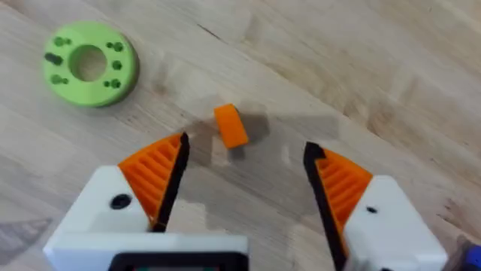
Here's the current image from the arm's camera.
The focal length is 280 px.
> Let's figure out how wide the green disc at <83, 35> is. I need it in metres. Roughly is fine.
0.09 metres
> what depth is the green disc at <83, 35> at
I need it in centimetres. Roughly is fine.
28 centimetres
